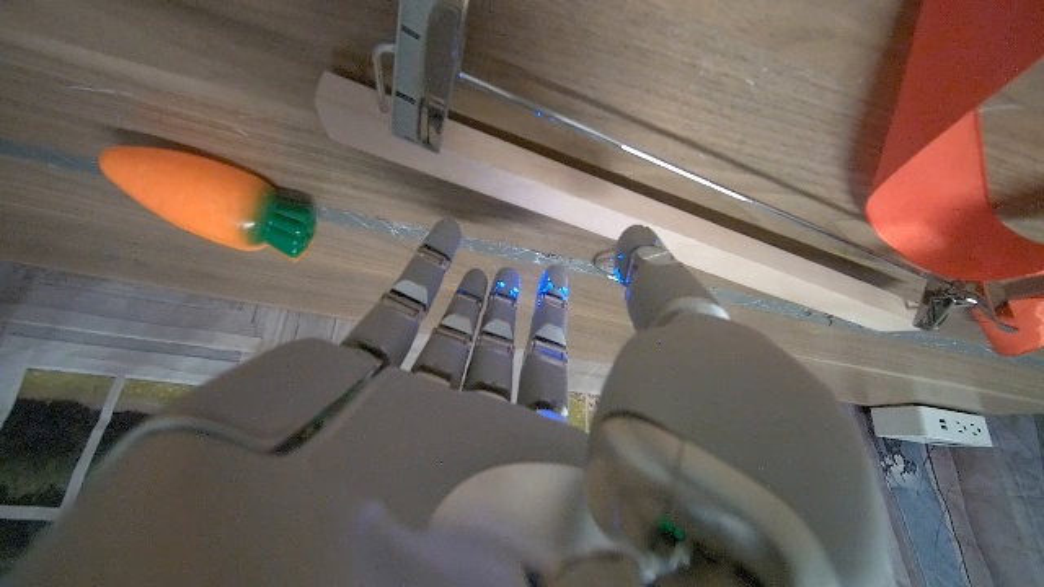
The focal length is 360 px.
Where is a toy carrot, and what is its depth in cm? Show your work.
Position in the image: (204, 199)
Edges: (193, 234), (219, 161)
Size in the image = sqrt((219 - 193)^2 + (234 - 161)^2) = 77 px
True size ≈ 3.8 cm
Distance = focal length * true size / size in the image = 360 * 3.8 / 77 = 17.8 cm
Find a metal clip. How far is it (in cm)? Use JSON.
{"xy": [421, 72], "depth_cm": 10.6}
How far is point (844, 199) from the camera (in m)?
0.18
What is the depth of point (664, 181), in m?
0.18
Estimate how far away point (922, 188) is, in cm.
15.3
